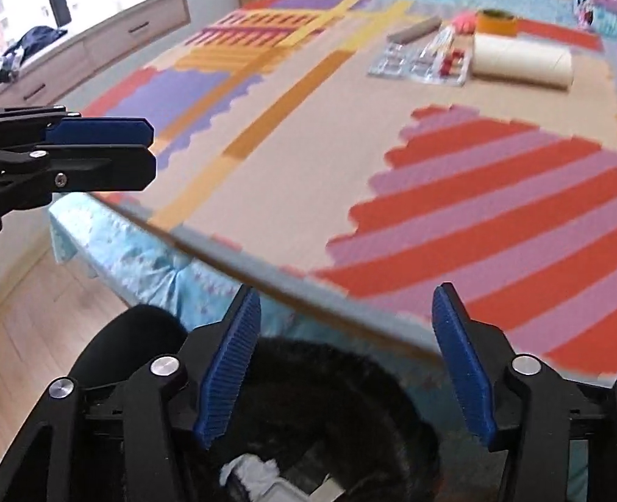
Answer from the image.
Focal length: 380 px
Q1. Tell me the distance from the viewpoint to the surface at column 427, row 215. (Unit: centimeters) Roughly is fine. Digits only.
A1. 21

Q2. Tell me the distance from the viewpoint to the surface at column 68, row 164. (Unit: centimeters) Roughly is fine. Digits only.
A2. 12

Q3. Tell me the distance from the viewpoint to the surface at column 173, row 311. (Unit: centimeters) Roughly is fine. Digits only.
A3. 54

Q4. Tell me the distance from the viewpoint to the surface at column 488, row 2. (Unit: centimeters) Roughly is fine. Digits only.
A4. 124

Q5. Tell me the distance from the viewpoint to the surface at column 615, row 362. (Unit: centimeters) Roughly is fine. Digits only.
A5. 13

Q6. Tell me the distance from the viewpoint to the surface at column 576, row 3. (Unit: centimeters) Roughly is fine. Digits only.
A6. 109

